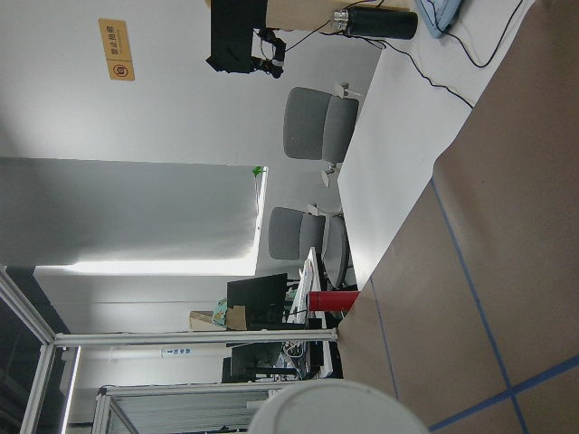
How far into the scene is pixel (183, 126), counting from the camera, in m?

3.07 m

Along the viewing direction, how far away is pixel (376, 281), in m?

1.10 m

From this vantage point, how far off is pixel (459, 353), in m?

0.71 m

How much farther off is pixel (160, 116) than pixel (202, 386), in m?

1.08 m

How far off is pixel (29, 97) from whoever took this picture, in m?

2.77 m

Estimate the camera's range to pixel (100, 83). Report lengths in m.

2.73 m

Can you estimate how far pixel (459, 353) is from pixel (29, 97), in m?

3.06 m

What's the as-the-crow-flies distance from pixel (160, 116) to pixel (376, 281), in m?

2.38 m

